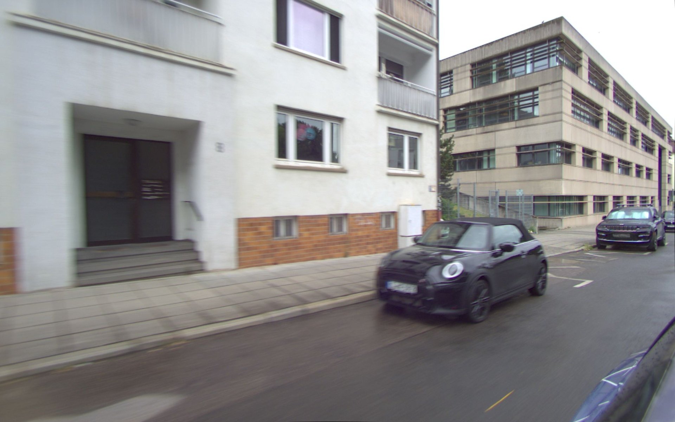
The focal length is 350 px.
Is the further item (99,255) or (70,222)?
(99,255)

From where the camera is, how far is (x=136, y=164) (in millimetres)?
7517

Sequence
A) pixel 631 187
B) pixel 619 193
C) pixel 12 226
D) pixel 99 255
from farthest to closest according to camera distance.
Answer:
pixel 631 187 > pixel 619 193 > pixel 99 255 > pixel 12 226

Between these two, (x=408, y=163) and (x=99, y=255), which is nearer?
(x=99, y=255)

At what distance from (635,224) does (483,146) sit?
19.4 metres

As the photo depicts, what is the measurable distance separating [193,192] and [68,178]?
2221mm

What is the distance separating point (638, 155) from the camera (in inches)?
1800

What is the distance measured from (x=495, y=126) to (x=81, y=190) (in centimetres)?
3226

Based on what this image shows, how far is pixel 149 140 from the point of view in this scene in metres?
7.69

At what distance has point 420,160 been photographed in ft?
39.6

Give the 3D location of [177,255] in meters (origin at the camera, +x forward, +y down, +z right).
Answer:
(7.00, 0.94, -3.13)

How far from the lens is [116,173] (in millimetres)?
7299

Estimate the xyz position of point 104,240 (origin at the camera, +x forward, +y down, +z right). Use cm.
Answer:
(714, 65, -467)

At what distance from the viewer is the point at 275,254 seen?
26.8ft

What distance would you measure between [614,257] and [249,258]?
38.2 feet

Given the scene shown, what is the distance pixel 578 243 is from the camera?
15.4m

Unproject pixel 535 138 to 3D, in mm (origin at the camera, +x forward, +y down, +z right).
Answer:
(28954, -5445, 16844)

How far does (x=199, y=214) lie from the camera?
282 inches

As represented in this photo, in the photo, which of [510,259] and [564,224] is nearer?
[510,259]

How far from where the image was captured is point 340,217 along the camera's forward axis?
10564mm

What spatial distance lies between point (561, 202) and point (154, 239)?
101 feet

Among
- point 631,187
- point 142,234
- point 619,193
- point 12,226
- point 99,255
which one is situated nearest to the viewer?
point 12,226

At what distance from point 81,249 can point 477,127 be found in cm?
3298
